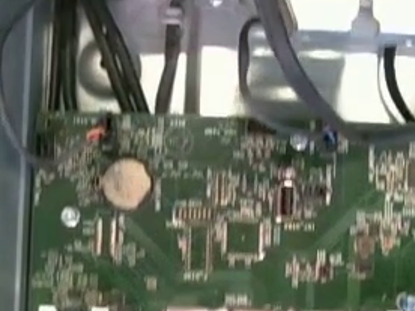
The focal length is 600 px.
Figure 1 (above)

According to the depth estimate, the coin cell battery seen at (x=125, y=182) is 246 millimeters from the camera.
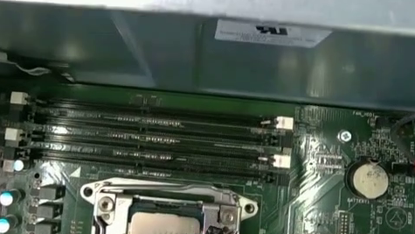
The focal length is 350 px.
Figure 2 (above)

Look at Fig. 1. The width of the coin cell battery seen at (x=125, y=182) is 22 millimeters.
